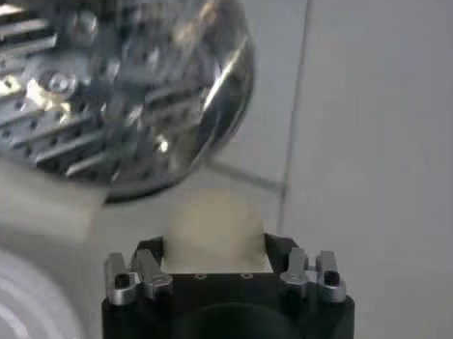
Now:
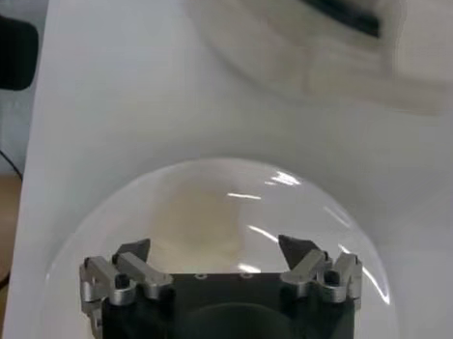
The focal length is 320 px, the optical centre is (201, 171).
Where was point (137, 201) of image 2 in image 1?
out of view
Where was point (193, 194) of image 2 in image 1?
out of view
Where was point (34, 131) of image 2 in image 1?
out of view
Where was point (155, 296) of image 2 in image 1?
on the gripper
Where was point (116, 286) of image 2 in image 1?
on the gripper
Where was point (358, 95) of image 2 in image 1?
[100, 208]
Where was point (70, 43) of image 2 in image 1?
out of view
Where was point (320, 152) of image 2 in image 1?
[61, 244]
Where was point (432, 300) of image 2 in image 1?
out of view
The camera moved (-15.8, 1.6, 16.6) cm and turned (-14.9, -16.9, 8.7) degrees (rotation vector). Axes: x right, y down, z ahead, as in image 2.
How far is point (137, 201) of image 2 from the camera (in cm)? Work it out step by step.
In image 1: out of view, so can't triangulate
Depth ~ 27.1 cm
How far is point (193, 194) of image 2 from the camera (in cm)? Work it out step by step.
In image 1: out of view, so can't triangulate
Depth ~ 27.7 cm
